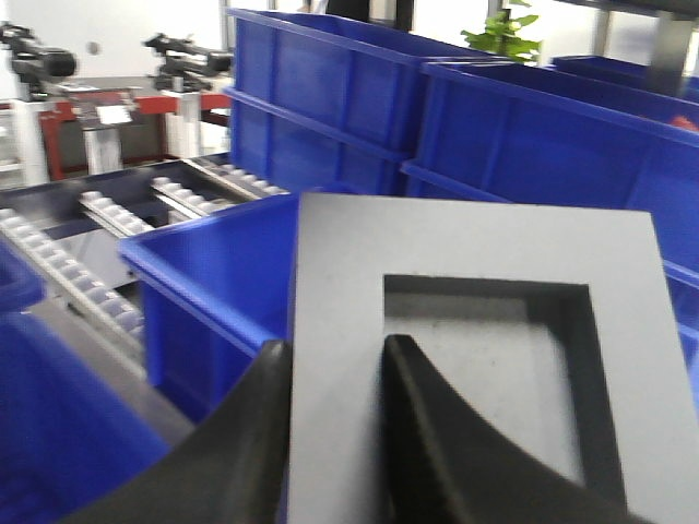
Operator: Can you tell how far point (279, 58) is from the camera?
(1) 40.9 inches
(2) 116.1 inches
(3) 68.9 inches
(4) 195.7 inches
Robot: (1)
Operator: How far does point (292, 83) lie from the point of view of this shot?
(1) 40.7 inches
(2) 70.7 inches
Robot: (1)
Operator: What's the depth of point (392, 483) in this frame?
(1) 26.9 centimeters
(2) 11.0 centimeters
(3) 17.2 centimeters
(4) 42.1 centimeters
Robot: (2)
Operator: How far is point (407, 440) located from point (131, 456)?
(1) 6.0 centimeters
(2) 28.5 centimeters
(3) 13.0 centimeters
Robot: (2)
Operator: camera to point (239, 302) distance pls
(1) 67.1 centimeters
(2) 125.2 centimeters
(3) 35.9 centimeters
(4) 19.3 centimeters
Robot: (1)
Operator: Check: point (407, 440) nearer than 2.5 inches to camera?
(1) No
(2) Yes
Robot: (1)
